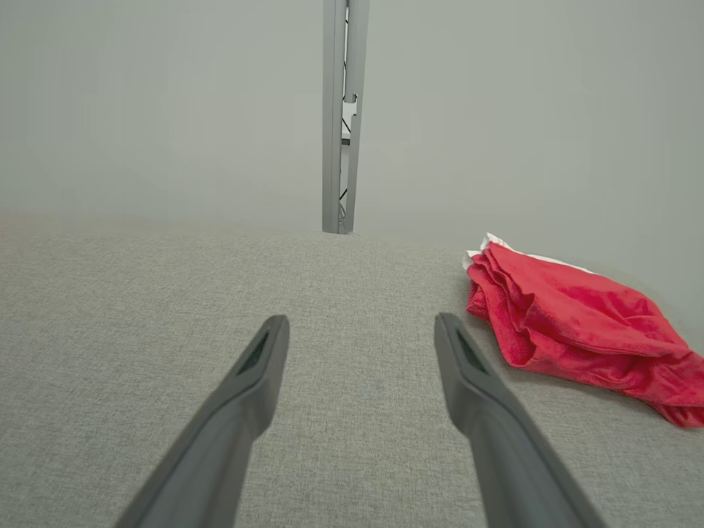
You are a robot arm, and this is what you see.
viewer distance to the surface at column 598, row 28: 58.1 centimetres.
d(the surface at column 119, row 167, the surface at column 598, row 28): 89.7 centimetres.
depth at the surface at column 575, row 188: 69.4 centimetres.
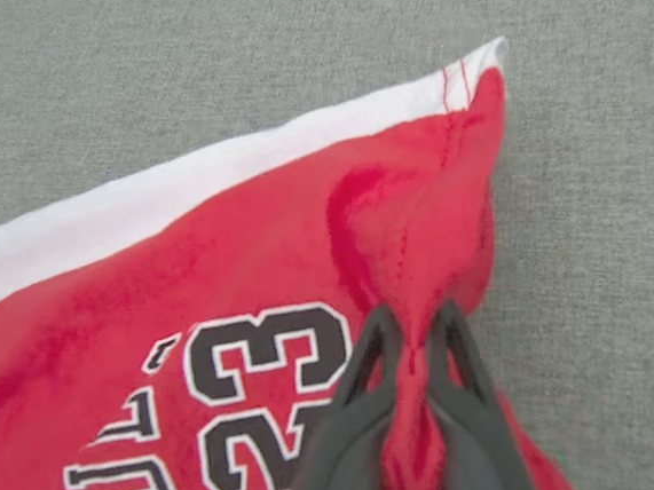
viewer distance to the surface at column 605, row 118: 15.0 centimetres.
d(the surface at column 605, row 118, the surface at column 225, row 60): 13.7 centimetres.
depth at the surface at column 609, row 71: 15.6 centimetres.
